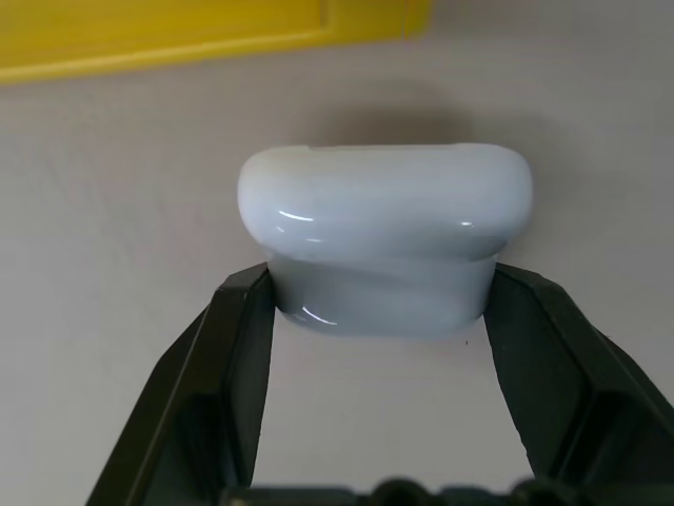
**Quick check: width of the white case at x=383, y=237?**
4.7 centimetres, roughly.

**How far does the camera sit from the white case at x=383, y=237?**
Its depth is about 7.7 centimetres.

